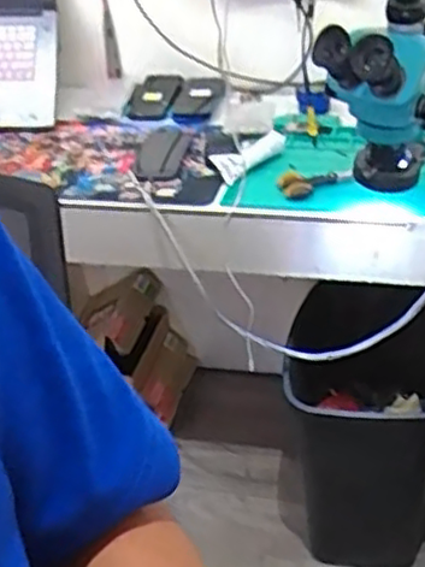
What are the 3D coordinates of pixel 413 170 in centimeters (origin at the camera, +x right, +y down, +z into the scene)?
(27.7, -15.1, 102.7)

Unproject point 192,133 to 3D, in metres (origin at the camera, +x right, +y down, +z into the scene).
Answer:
(-0.030, -0.253, 1.359)

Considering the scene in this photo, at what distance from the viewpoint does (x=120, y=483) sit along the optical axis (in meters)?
0.306

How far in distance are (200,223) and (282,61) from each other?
381 mm

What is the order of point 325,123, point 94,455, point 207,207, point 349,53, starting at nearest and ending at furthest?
point 94,455 → point 349,53 → point 207,207 → point 325,123

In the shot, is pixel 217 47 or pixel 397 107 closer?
pixel 397 107

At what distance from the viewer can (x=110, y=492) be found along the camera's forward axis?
0.979ft

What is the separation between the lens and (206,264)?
48.36 inches

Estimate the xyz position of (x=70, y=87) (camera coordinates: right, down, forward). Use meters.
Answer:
(-0.263, -0.361, 1.530)

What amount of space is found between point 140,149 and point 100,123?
0.109 metres

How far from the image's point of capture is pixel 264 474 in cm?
169.5

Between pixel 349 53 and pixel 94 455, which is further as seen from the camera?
pixel 349 53

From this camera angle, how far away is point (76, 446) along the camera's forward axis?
11.40 inches

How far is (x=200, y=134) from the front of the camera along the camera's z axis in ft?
4.437

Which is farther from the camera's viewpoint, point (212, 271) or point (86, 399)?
point (212, 271)

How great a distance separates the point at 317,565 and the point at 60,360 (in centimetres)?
137.4

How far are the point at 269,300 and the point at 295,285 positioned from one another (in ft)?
0.304

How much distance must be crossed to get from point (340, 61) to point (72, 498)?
69.2 cm

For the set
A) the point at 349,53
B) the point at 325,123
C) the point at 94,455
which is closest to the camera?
the point at 94,455

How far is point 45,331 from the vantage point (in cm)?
28.6

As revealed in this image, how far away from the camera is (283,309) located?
5.655 feet

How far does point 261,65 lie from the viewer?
1.404 meters

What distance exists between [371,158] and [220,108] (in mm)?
466
